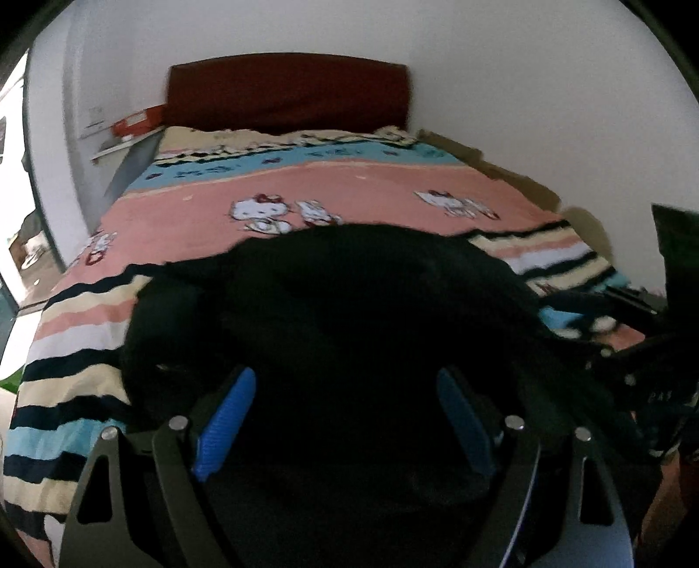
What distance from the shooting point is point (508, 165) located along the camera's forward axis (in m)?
0.93

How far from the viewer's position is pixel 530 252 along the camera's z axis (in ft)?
1.81

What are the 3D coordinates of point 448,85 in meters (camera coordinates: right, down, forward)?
(0.564, -1.155, 1.073)

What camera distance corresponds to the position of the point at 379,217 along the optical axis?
0.62 m

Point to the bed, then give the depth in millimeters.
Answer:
[349,188], 744 millimeters

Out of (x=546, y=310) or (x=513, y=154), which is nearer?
(x=546, y=310)

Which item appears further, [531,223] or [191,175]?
[191,175]

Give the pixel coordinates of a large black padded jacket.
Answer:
(349,297)

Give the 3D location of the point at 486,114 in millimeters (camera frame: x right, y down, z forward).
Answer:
(664, -849, 932)

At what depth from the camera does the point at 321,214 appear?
602 mm

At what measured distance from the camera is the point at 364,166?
0.94m

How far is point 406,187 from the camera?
0.81 metres

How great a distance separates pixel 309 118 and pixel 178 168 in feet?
2.64

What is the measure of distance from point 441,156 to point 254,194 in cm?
95.9

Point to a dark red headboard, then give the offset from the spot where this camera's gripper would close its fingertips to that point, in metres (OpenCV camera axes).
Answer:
(288,91), offset (-0.317, -1.148, 1.017)

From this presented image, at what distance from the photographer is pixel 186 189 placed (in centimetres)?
68.3

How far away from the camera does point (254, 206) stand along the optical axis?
599 millimetres

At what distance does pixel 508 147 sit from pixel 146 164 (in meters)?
1.77

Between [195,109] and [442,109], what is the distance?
1367mm

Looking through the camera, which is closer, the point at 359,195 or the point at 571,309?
the point at 571,309
